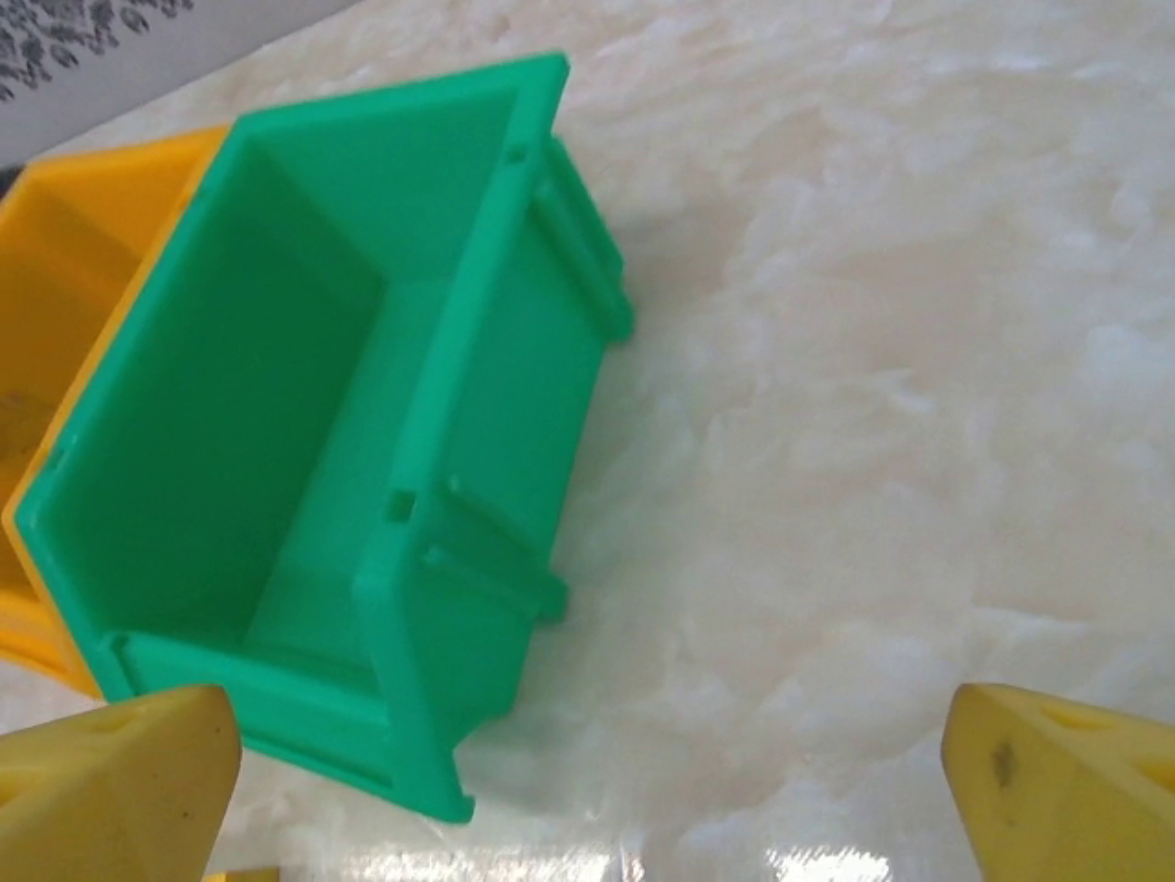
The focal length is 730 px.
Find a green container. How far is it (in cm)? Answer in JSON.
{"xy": [296, 500], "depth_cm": 25.0}
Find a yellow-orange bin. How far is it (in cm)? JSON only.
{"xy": [87, 219], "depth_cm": 28.9}
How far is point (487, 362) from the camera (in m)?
0.163
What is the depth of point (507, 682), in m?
0.190
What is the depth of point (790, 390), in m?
0.205
